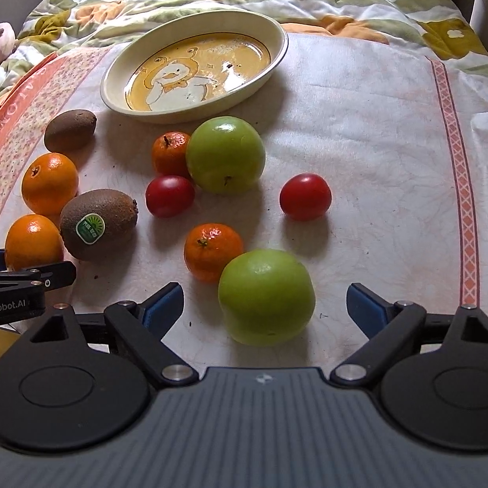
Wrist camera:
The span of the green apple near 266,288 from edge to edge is 4 centimetres.
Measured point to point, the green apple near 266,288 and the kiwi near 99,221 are 13 centimetres apart.
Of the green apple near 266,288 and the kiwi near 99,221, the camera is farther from the kiwi.
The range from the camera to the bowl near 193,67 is 29 centimetres.
